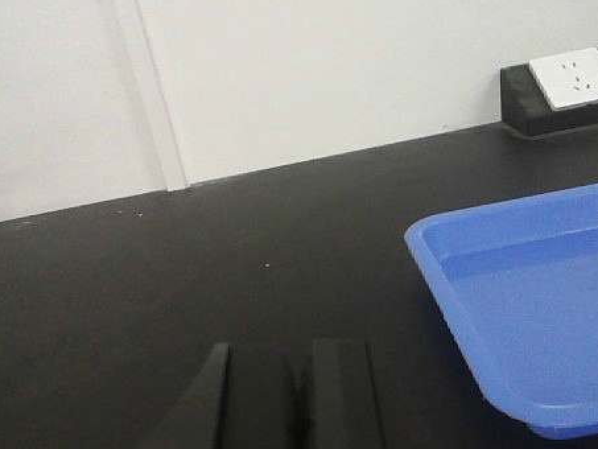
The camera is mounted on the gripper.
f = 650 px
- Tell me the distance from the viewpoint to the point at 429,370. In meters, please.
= 0.396
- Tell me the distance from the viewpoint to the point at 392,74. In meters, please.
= 0.817
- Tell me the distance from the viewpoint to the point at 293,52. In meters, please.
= 0.801
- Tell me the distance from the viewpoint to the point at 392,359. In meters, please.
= 0.415
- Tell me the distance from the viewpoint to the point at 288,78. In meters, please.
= 0.812
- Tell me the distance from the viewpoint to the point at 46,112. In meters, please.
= 0.809
